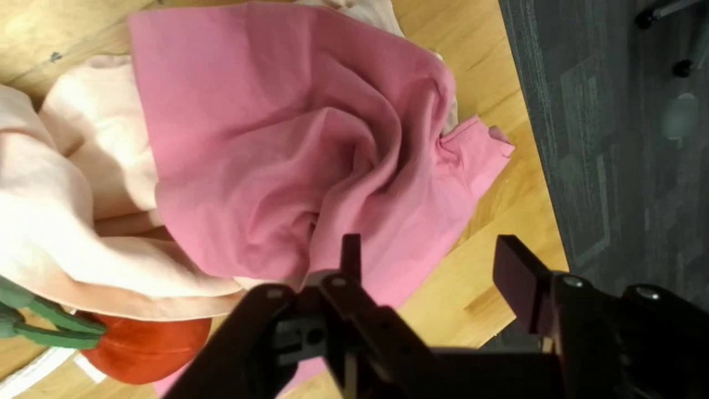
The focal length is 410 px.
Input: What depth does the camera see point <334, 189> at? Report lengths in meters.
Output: 0.244 m
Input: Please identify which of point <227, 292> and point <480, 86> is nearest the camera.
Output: point <227, 292>
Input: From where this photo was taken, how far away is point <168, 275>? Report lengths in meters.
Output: 0.236 m
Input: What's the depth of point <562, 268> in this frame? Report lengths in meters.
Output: 0.500 m
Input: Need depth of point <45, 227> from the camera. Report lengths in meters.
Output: 0.187 m
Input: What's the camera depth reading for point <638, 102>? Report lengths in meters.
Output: 1.758 m
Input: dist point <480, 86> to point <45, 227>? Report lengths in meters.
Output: 0.327 m
